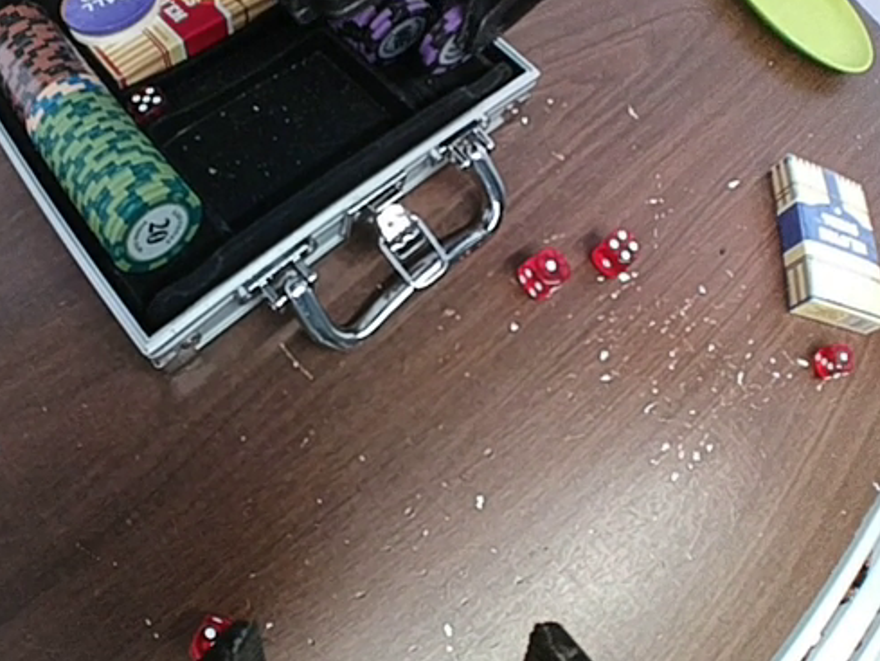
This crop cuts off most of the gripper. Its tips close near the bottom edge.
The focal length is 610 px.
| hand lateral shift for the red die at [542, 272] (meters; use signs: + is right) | +0.061 |
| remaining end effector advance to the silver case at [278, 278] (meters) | 0.137 |
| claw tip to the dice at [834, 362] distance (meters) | 0.277 |
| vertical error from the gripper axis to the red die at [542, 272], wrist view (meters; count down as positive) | -0.012 |
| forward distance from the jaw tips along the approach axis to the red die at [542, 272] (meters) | 0.170 |
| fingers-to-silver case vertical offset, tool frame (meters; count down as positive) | -0.020 |
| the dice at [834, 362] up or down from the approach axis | down |
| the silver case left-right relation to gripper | left |
